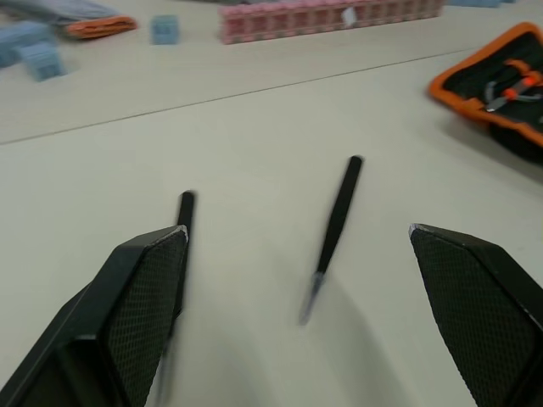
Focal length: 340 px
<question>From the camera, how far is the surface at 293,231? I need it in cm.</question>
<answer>17.6 cm</answer>
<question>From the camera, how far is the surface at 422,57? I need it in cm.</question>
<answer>32.8 cm</answer>
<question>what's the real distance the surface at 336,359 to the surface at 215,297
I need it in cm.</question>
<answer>5.8 cm</answer>
